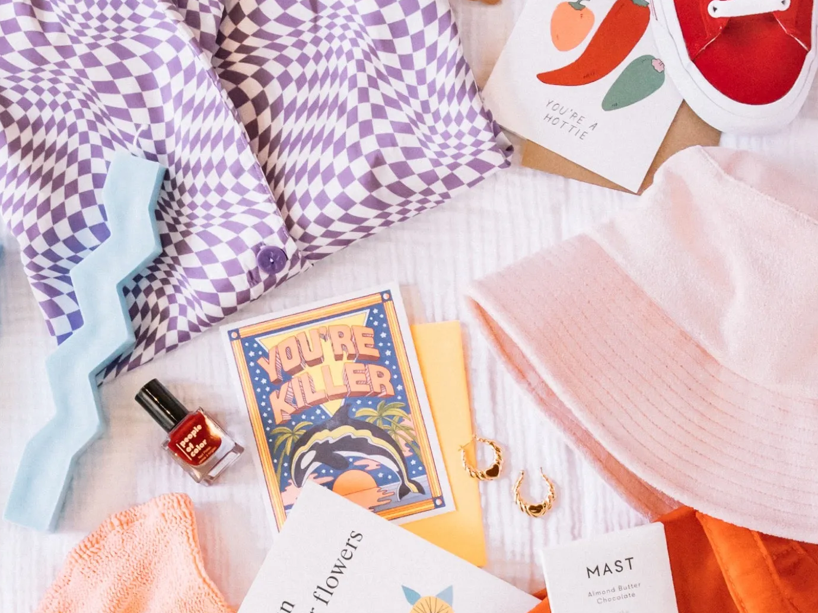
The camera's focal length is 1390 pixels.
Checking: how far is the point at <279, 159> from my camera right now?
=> 82.4 cm
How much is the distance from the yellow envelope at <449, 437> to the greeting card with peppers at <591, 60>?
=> 24.2 cm
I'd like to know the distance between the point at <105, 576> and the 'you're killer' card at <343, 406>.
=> 17.0 cm
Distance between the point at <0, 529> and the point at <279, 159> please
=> 27.6 cm
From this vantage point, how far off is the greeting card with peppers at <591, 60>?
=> 83.8 cm
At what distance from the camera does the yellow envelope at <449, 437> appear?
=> 82.6 cm
